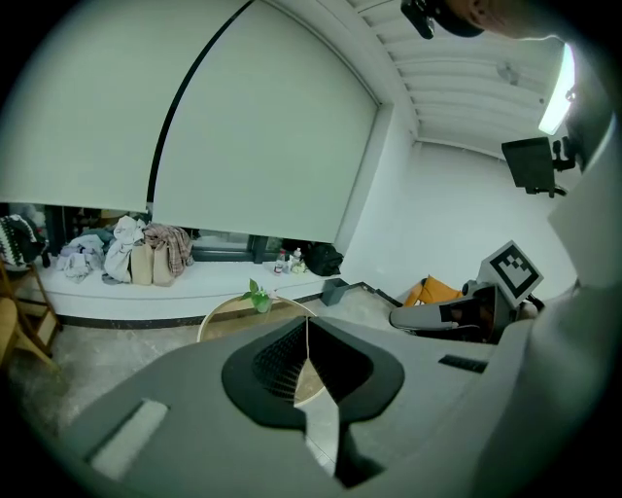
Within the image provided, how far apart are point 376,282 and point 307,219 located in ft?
5.749

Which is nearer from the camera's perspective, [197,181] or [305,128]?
[197,181]

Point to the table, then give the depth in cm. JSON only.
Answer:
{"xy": [224, 309], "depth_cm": 64.4}

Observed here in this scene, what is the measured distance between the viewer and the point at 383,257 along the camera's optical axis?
2.288 m

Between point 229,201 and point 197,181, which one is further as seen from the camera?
point 229,201

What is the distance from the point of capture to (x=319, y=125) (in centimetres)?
104.2

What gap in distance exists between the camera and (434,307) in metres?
0.125

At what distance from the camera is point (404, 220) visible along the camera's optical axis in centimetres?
207.4

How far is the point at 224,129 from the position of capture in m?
0.684

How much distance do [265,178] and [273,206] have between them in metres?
0.224

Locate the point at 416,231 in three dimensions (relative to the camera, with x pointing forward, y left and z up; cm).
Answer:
(195.0, -164.4, 22.1)

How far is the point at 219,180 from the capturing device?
80.2 cm

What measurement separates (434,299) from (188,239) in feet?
8.580

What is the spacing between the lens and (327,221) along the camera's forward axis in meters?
1.554

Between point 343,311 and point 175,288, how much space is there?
161.5 centimetres

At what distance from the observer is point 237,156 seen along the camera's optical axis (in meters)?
0.807

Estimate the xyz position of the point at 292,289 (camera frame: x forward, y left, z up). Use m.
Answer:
(1.348, 0.157, -0.414)

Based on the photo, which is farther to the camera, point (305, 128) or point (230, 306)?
point (305, 128)
